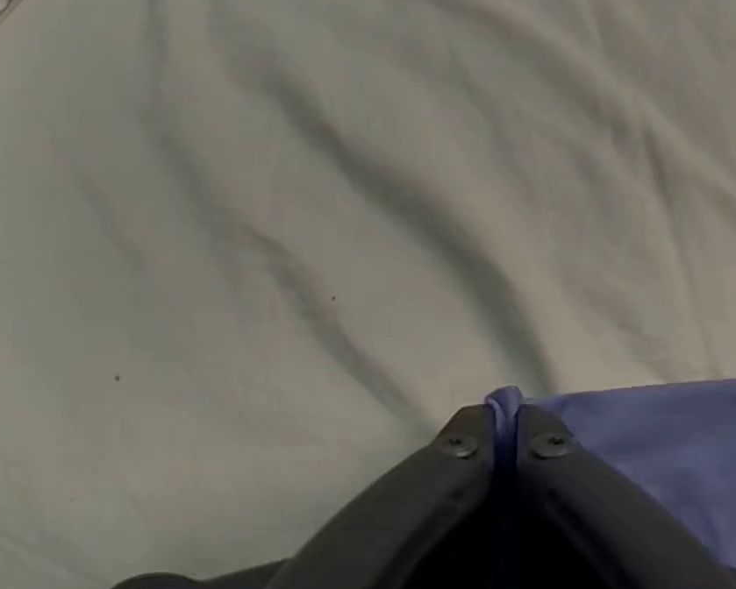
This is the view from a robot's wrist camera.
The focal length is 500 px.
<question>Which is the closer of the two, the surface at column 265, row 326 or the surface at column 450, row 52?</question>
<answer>surface at column 265, row 326</answer>
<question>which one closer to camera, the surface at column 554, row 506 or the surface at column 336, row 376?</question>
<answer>surface at column 554, row 506</answer>
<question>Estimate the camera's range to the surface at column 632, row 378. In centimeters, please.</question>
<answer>14.1</answer>
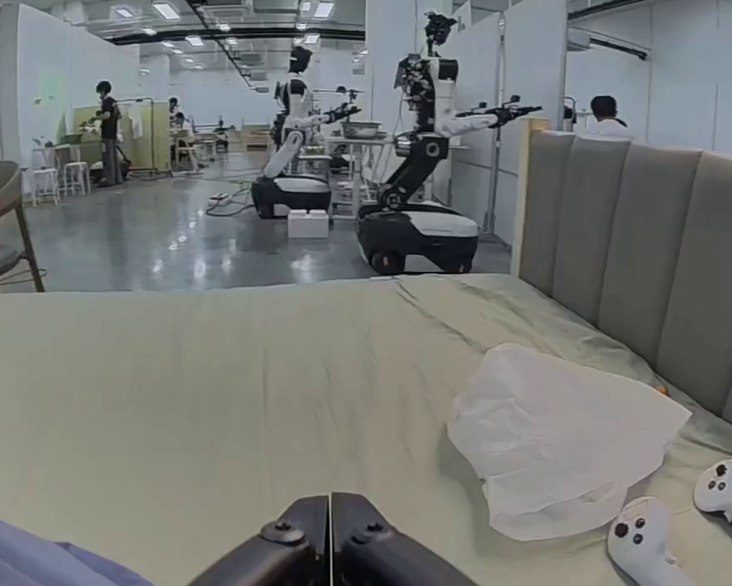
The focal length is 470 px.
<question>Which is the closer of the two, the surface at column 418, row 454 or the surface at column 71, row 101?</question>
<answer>surface at column 418, row 454</answer>
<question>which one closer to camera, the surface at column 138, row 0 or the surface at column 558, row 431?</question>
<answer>surface at column 558, row 431</answer>
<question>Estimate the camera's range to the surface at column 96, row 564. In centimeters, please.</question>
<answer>31.2</answer>
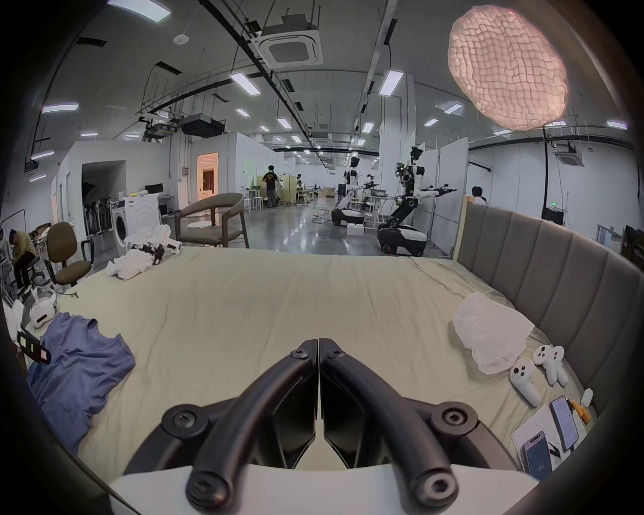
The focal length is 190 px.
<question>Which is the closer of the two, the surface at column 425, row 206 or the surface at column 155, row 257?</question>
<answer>surface at column 155, row 257</answer>
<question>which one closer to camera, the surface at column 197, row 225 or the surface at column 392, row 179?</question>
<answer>surface at column 197, row 225</answer>
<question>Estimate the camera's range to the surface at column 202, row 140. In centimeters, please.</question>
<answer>552.6</answer>
